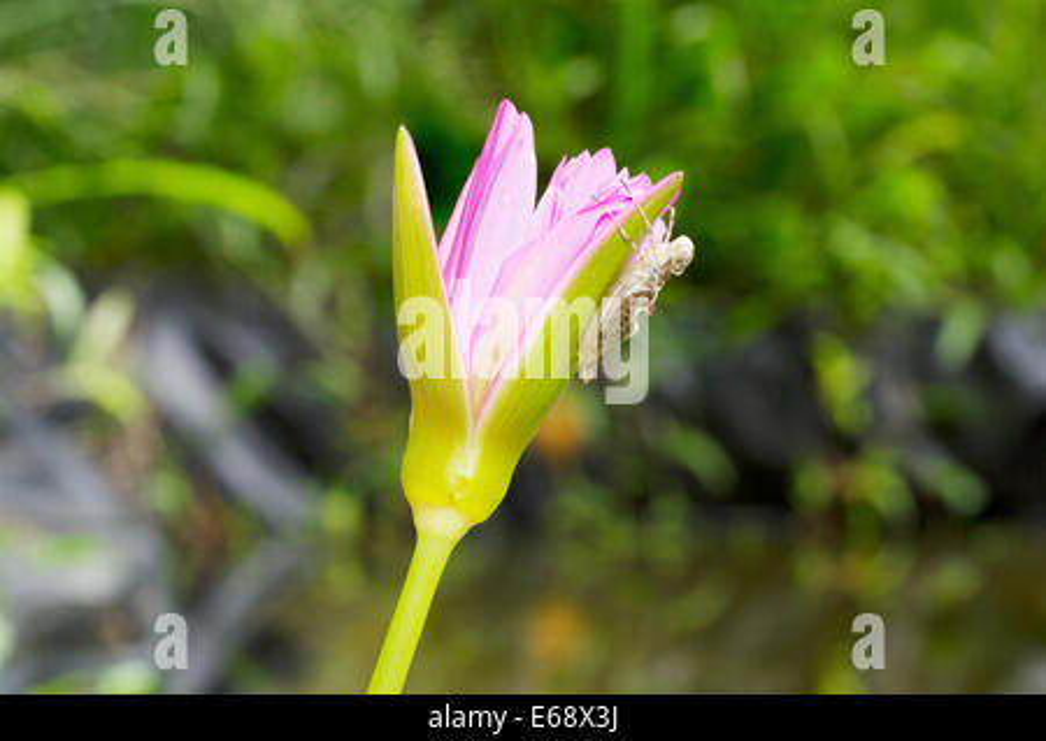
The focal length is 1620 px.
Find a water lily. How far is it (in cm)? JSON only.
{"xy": [486, 347], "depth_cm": 27.8}
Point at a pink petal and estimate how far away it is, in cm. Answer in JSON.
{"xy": [489, 212], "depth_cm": 27.2}
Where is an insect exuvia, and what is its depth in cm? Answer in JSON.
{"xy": [633, 293], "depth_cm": 28.6}
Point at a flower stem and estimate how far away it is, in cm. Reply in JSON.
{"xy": [417, 595], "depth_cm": 25.6}
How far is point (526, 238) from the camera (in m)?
0.272
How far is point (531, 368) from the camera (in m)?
0.275
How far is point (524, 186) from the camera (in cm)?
27.3
